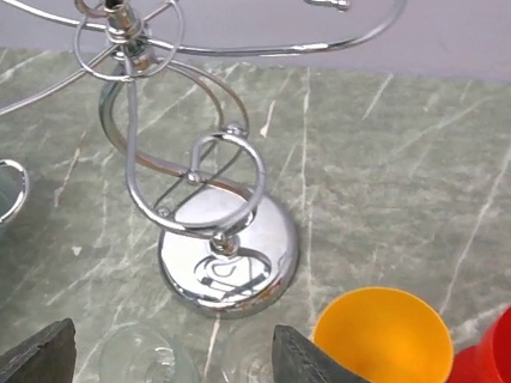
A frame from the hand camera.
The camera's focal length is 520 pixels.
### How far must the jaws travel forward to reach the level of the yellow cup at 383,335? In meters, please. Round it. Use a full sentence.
For the fingertips to be even with the yellow cup at 383,335, the arm must advance 0.12 meters.

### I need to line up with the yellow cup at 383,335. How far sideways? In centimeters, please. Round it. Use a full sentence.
The left/right displacement of the yellow cup at 383,335 relative to the tool tip is 15 centimeters to the right.

